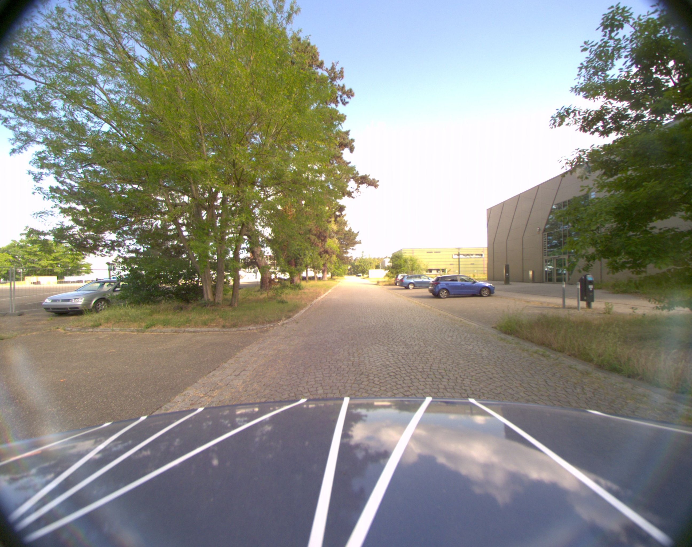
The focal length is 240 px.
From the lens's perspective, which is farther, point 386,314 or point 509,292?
point 509,292

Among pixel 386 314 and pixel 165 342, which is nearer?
pixel 165 342

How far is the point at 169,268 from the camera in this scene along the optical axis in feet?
35.2

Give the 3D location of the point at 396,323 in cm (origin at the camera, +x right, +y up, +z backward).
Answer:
(166, -159, -818)

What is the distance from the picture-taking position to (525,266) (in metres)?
26.7

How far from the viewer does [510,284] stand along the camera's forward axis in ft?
79.2

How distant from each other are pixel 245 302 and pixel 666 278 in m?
14.7

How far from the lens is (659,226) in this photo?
524 cm

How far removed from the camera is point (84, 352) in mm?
5584

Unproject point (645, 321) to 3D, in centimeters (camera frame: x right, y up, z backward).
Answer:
(845, -128, -687)

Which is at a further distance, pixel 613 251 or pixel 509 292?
pixel 509 292

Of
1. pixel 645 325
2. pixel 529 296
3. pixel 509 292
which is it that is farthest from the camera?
pixel 509 292

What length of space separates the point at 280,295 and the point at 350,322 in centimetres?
506

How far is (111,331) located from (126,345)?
1.44 m

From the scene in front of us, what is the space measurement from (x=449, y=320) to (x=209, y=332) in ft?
26.5

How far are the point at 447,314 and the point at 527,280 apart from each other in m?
22.1

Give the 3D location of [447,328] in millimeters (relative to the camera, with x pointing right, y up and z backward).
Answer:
(3158, -1634, -7660)

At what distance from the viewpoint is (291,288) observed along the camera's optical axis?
19.0 metres

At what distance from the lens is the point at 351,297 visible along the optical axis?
17.9 meters

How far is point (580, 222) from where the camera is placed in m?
4.67

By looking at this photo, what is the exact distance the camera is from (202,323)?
7.72 m

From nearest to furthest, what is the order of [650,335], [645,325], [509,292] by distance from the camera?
[650,335]
[645,325]
[509,292]

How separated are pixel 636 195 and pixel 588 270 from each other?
1822 millimetres
